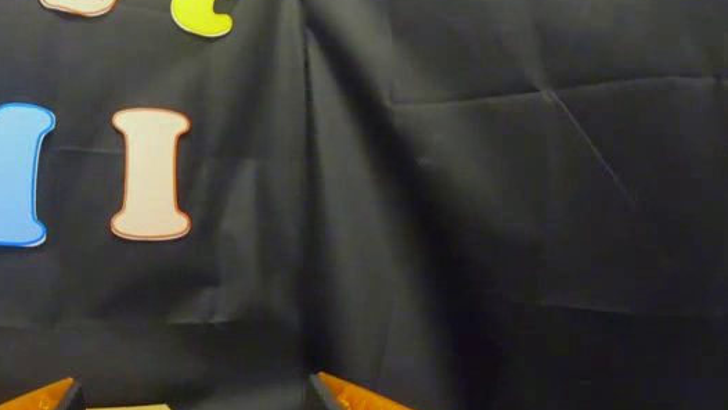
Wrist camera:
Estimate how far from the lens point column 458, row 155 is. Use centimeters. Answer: I'd estimate 76.0 cm.
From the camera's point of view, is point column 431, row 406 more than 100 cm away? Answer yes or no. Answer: No
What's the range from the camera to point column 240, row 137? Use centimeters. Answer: 95.3 cm, roughly.
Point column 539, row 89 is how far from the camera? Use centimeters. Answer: The camera is 67.6 cm from point column 539, row 89.
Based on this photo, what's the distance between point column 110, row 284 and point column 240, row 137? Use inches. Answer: Around 18.2 in.
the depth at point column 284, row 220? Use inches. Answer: Close to 37.8 in.
